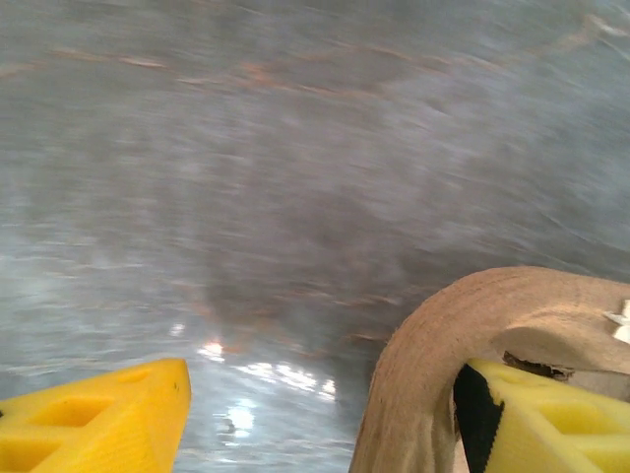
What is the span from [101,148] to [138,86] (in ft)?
0.089

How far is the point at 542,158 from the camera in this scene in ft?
0.460

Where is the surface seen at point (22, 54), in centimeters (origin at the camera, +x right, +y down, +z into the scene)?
(-11.0, -7.0, 14.6)

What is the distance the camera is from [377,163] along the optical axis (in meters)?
0.142

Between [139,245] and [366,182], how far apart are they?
0.089 m

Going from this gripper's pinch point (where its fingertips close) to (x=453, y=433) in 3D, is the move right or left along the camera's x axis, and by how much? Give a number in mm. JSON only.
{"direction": "right", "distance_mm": 31}

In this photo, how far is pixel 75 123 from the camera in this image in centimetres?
14.6

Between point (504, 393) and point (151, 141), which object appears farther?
point (151, 141)

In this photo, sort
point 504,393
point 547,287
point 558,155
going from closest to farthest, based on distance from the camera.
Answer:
point 504,393 → point 547,287 → point 558,155

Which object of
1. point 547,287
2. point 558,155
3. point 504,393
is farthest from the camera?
point 558,155

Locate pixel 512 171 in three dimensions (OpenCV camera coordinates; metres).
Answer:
(0.074, -0.024, 0.141)

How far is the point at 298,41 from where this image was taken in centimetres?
14.2

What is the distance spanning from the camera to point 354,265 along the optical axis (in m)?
0.144

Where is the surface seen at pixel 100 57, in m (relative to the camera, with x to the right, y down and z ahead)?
(-0.079, -0.068, 0.145)

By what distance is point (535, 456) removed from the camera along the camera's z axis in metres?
0.059

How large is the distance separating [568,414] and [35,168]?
18.1 centimetres

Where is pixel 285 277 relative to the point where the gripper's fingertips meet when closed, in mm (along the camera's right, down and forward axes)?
(-10, -20, 51)

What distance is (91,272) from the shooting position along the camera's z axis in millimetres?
148

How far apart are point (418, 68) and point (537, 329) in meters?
0.097

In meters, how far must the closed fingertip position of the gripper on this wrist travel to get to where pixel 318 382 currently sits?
0.056

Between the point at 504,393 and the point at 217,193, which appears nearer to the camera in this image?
the point at 504,393

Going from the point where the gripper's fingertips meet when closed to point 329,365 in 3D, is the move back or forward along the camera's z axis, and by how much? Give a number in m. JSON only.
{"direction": "forward", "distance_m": 0.052}

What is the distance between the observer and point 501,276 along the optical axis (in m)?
0.098

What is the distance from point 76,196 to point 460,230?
0.145 metres

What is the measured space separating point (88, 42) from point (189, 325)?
4.48 inches

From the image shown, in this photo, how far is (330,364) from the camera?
145 mm
